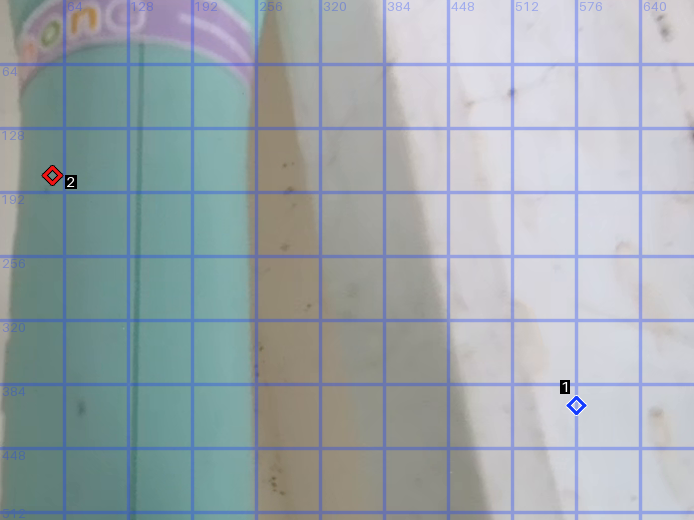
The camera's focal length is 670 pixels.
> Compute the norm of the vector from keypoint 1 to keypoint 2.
0.106 m
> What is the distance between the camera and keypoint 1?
0.146 m
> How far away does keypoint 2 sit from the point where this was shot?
0.079 m
